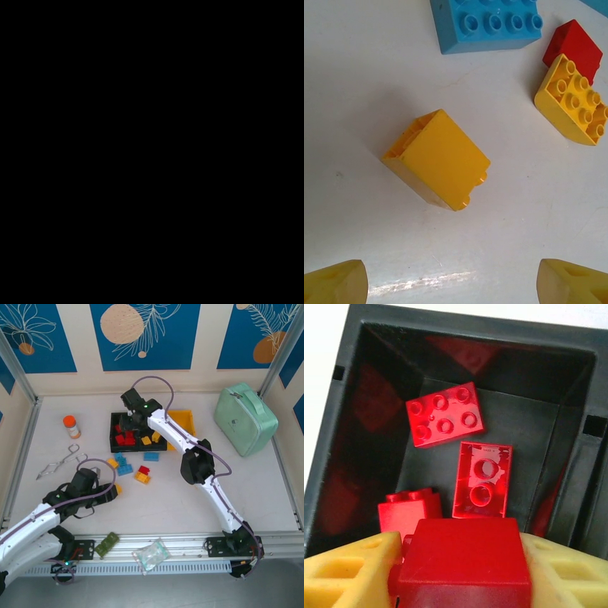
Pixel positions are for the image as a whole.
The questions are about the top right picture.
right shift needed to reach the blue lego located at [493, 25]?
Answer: yes
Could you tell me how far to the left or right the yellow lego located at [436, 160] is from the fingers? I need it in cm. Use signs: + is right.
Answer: -0.7
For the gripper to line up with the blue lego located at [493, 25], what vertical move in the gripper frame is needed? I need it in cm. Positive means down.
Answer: -7.8
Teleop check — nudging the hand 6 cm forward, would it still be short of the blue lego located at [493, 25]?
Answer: yes
